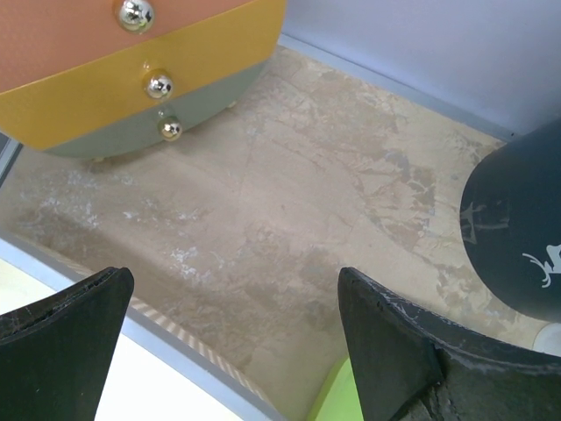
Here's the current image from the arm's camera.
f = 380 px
Query: I want to know the distance between the gripper fingertips and the large container located at 539,203. [mm]
Result: 325 mm
